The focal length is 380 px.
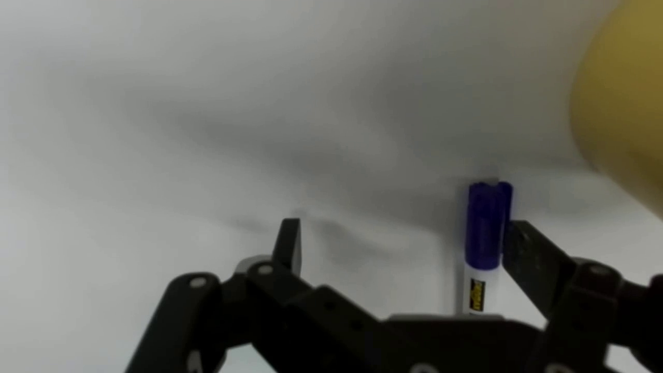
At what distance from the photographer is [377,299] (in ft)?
0.66

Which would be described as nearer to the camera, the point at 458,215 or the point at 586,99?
the point at 586,99

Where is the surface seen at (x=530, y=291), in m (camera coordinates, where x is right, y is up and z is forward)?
(0.072, -0.038, 0.139)

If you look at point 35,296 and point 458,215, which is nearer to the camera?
point 458,215

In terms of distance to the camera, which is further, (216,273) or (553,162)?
(216,273)

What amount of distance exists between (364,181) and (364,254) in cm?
4.1

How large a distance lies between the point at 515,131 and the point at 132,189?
168 mm

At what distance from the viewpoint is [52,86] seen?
0.15 m

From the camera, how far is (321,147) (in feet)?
0.53

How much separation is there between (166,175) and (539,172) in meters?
0.16

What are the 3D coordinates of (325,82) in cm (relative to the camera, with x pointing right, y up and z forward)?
(-0.3, 4.1, 14.7)

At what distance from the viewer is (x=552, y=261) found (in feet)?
0.42

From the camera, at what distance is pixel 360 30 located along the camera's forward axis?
0.14m

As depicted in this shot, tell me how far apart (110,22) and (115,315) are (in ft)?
0.52

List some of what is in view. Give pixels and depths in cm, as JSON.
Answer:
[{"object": "marker", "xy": [482, 254], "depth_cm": 16.8}]

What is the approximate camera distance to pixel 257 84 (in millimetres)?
148

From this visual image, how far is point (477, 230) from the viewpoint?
0.541 feet

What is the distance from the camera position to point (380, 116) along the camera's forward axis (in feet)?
0.50
